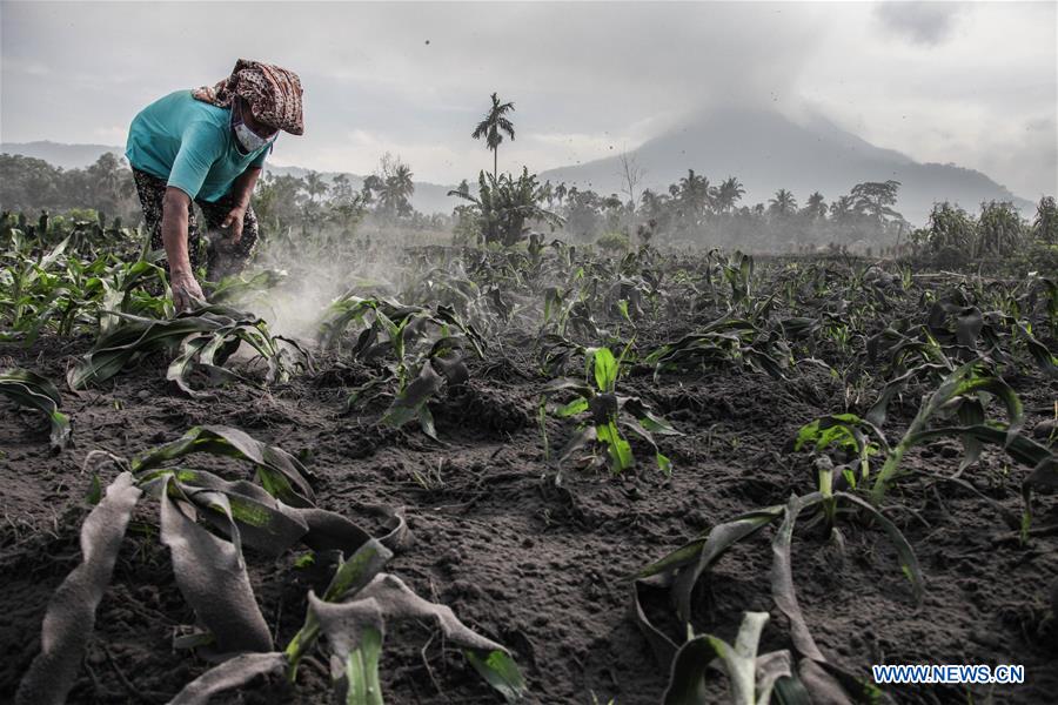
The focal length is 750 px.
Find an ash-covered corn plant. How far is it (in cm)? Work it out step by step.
Pixel: (189, 347)
Endpoints: (72, 368), (298, 344)
Span in pixels = √((298 − 72)² + (368 − 344)²) = 227 px
Actual span ≈ 56.3 cm
Depth = focal length × actual span / span in pixels = 750 × 56.3 / 227 = 186.0 cm
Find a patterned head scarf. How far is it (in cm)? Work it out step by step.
Pixel: (260, 94)
Endpoints: (192, 91), (300, 105)
Span in pixels = √((300 − 192)² + (105 − 91)²) = 109 px
Actual span ≈ 33.5 cm
Depth = focal length × actual span / span in pixels = 750 × 33.5 / 109 = 230.5 cm
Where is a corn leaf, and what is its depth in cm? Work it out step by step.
Pixel: (213, 581)
Endpoints: (162, 483), (255, 651)
Span in pixels = √((255 − 162)² + (651 − 483)²) = 192 px
Actual span ≈ 23.9 cm
Depth = focal length × actual span / span in pixels = 750 × 23.9 / 192 = 93.4 cm
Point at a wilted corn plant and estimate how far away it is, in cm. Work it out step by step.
Pixel: (933, 407)
Endpoints: (797, 449), (1020, 407)
Span in pixels = √((1020 − 797)² + (449 − 407)²) = 227 px
Actual span ≈ 37.6 cm
Depth = focal length × actual span / span in pixels = 750 × 37.6 / 227 = 124.2 cm
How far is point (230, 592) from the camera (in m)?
0.937
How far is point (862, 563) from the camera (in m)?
1.128
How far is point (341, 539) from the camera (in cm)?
107.5
